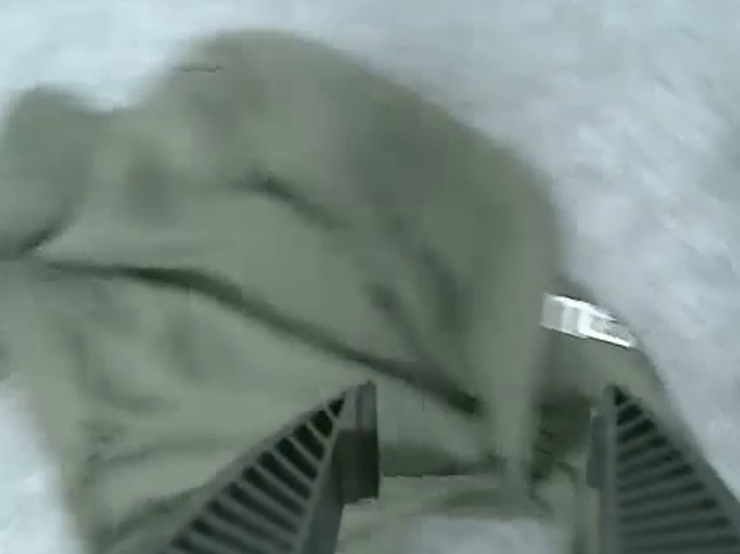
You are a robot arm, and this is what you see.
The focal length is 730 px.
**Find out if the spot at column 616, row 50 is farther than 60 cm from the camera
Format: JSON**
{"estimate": false}

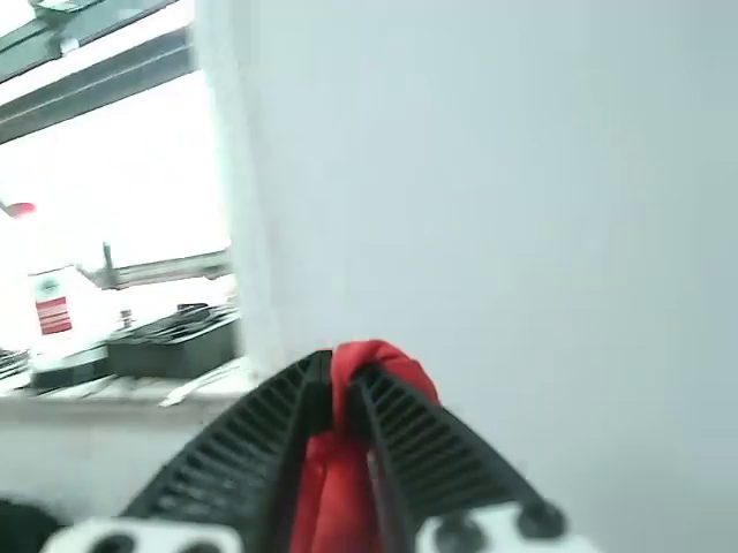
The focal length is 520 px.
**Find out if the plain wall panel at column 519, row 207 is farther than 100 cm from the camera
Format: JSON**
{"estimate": false}

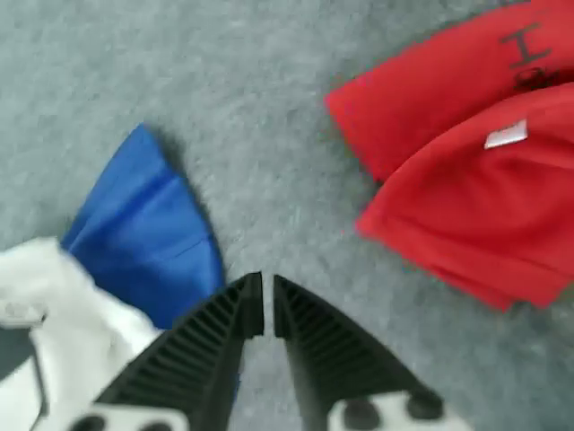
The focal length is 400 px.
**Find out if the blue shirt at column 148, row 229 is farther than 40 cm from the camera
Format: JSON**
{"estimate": false}

